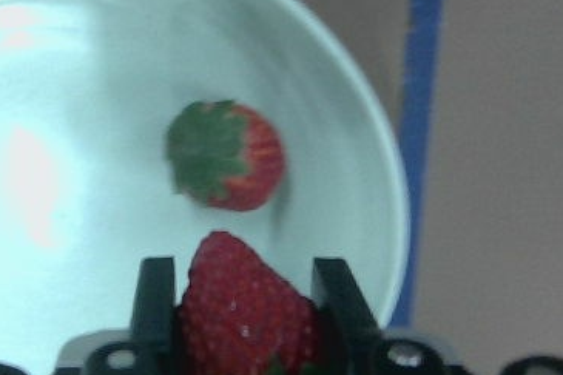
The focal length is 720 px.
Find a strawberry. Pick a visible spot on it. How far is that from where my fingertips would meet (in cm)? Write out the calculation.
Where the fingertips would meet: pixel (246, 295), depth ≈ 15.9 cm
Strawberry: pixel (224, 147), depth ≈ 18.6 cm
Forward = object depth - fingertip depth = 18.6 - 15.9 = 2.7 cm
Right of the fingertips ≈ -0.4 cm
Down from the fingertips ≈ -3.2 cm
Distance = √(forward² + right² + down²) = √(2.7² + (-0.4)² + (-3.2)²) = 4.2 cm
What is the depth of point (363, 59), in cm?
21.0
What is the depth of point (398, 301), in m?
0.247
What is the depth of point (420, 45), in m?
0.209
